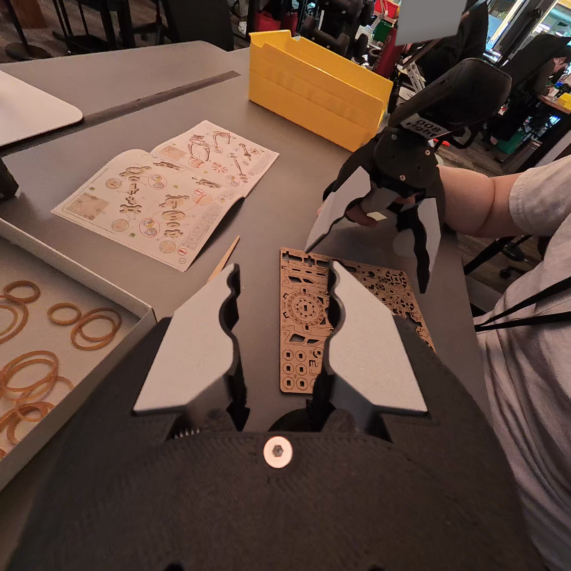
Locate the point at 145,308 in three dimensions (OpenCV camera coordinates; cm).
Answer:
(-10.5, 1.7, 17.9)

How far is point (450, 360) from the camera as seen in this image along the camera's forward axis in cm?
27.1

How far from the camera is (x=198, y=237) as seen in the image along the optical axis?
0.26 metres

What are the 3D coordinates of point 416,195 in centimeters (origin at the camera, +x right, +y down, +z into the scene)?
(14.5, -10.0, 26.5)

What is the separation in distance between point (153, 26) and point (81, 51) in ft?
2.77

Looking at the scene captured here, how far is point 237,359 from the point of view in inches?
3.03

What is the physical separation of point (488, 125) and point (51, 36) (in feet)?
17.35

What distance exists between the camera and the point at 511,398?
0.923ft

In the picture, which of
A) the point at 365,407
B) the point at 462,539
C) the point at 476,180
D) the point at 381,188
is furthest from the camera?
the point at 476,180

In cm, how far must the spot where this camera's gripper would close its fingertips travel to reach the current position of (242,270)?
11.7

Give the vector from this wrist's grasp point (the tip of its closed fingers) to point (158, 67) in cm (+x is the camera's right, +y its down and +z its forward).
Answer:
(-26.0, -43.1, 33.7)

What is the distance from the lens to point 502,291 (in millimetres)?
1663

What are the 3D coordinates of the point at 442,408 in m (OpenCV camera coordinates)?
(0.040, 0.032, 0.062)

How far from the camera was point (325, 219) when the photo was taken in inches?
9.26

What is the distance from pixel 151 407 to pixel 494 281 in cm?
225.1

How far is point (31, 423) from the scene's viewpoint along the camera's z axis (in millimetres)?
146

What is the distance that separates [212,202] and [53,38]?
9.933 ft

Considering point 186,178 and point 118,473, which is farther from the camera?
point 186,178

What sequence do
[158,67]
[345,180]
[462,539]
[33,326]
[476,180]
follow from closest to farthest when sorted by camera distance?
[462,539] → [33,326] → [345,180] → [476,180] → [158,67]

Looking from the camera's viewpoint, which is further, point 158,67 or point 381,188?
point 158,67

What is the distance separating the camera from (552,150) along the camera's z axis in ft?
1.97

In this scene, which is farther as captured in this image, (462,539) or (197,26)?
(197,26)

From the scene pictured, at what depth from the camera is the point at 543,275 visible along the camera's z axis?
0.31 metres

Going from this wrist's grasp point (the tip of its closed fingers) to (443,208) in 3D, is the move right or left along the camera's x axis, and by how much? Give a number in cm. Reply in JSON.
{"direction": "right", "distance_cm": 17.1}

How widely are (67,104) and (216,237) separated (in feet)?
0.98

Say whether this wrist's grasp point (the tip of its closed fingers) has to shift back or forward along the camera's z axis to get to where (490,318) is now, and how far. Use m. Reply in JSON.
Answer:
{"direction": "forward", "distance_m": 0.197}

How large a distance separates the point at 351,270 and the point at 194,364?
0.26 metres
